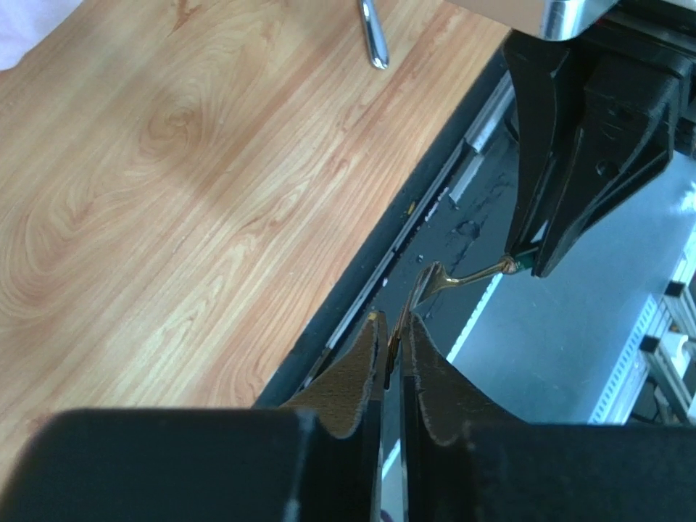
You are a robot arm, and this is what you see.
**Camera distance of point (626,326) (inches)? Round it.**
Approx. 27 inches

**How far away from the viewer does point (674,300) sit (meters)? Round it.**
Approx. 0.73 meters

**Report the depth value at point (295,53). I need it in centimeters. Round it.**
Approx. 34 centimeters

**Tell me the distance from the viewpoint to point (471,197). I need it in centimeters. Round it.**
Approx. 46 centimeters

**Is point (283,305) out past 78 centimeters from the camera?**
No

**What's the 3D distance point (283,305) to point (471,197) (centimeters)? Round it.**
Approx. 22 centimeters

